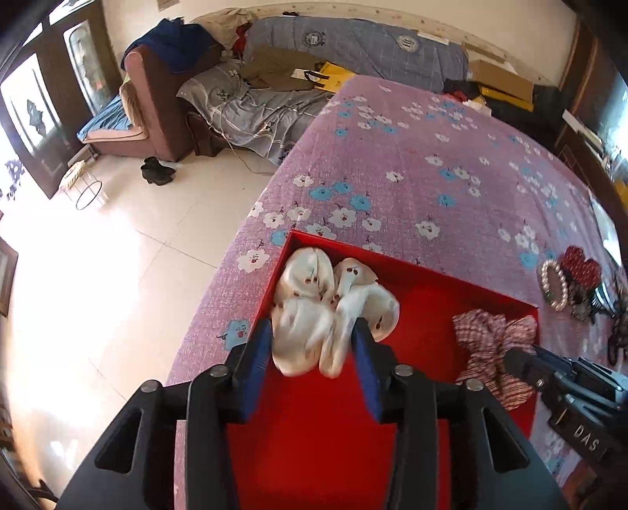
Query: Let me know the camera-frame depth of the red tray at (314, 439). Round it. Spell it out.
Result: Five inches.
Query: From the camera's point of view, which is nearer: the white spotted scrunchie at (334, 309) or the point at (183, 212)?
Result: The white spotted scrunchie at (334, 309).
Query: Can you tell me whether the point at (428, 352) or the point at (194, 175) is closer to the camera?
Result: The point at (428, 352).
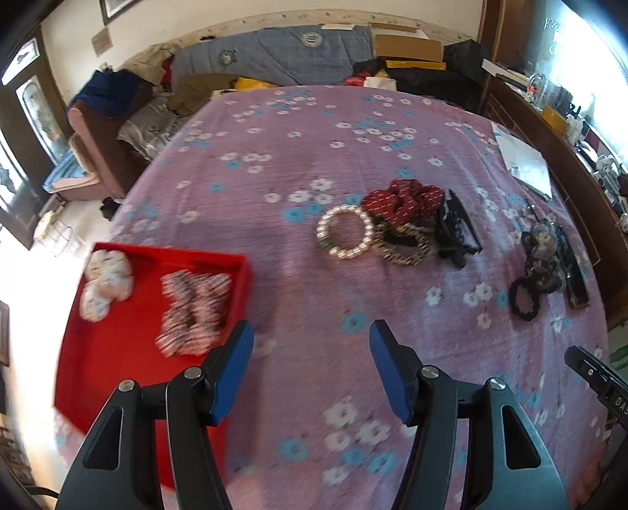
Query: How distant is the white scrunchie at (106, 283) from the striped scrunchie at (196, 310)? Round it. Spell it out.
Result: Five inches.
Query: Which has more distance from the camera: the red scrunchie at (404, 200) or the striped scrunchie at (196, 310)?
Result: The red scrunchie.
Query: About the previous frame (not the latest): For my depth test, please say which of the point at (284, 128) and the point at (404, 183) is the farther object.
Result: The point at (284, 128).
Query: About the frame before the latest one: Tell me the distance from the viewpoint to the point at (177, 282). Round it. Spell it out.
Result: Forty inches.
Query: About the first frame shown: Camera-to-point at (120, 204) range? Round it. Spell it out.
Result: Fifty inches.
